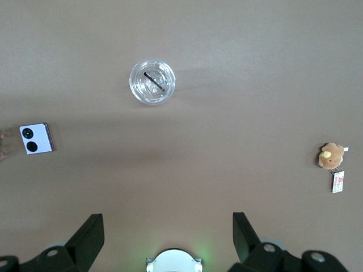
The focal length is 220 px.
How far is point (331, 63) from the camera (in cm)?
59.1
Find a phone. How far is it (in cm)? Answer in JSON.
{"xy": [36, 139], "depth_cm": 62.6}
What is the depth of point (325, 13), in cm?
56.3
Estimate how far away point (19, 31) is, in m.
0.578
